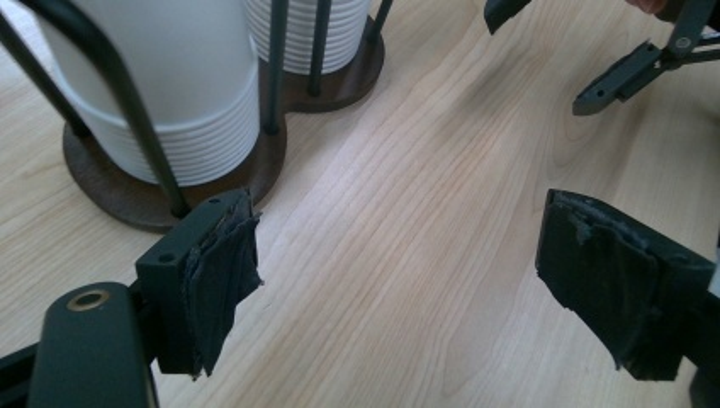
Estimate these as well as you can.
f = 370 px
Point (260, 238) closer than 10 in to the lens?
Yes.
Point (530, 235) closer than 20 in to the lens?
Yes.
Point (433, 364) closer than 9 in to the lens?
Yes.
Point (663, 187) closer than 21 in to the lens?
Yes.
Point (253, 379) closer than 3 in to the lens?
No.
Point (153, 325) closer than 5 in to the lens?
Yes.
